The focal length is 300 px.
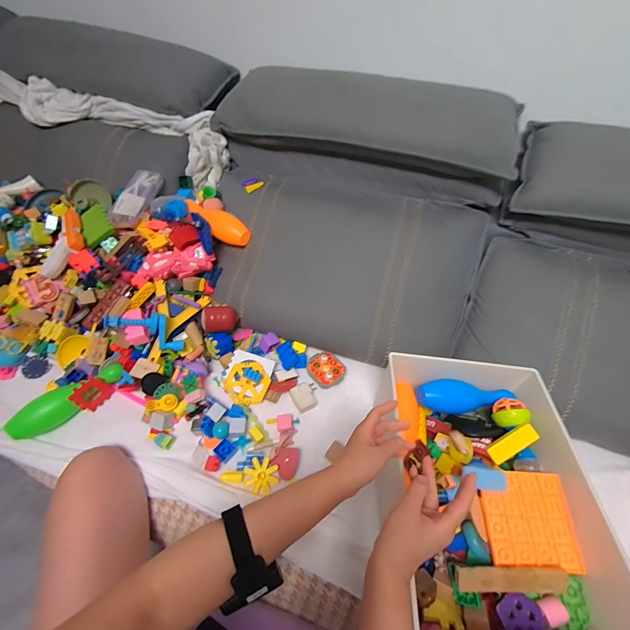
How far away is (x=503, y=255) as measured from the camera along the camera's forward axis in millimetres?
729

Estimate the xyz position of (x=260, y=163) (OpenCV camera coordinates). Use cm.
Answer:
(-14.4, -40.1, 79.2)

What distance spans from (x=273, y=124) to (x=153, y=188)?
34.3 cm

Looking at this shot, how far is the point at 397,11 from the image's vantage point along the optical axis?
0.964 m

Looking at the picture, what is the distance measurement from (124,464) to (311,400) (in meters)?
0.352

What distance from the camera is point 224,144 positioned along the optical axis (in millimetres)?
795

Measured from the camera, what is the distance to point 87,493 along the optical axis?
18.93 inches

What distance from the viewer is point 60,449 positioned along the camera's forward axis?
601mm

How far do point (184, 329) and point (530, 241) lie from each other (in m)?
0.849

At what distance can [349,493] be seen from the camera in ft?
1.188

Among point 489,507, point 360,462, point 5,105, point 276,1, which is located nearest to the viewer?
point 360,462

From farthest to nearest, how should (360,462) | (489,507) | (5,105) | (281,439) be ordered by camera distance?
1. (5,105)
2. (281,439)
3. (489,507)
4. (360,462)

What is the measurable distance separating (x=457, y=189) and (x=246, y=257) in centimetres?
53.0

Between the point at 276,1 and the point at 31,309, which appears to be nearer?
the point at 31,309

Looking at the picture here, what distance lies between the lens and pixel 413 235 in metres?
0.694

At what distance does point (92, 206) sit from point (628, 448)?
1.282 m

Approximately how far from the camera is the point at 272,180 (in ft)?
2.595

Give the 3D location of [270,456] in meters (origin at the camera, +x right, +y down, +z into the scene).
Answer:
(-0.084, 0.268, 0.566)

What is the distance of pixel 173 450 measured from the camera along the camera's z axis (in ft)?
1.909

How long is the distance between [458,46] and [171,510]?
1445mm

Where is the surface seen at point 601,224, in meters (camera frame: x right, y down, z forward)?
(0.599, -0.189, 0.627)

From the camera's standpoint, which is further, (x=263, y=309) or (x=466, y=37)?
(x=466, y=37)

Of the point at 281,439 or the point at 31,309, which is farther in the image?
the point at 31,309
